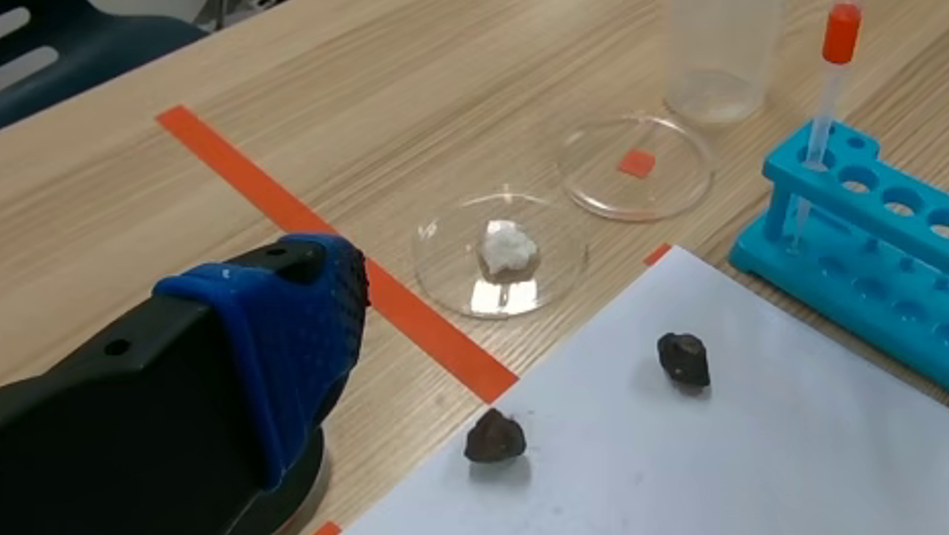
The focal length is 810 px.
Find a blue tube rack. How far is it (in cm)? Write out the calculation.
Pixel: (890, 282)
Edge pixels: (851, 329), (932, 189)
Span in pixels = √((932 - 851)² + (329 - 189)²) = 162 px
Actual span ≈ 7.5 cm
Depth = focal length · actual span / span in pixels = 810 · 7.5 / 162 = 37.5 cm
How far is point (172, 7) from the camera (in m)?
1.815
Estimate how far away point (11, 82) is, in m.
1.040
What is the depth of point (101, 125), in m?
0.510
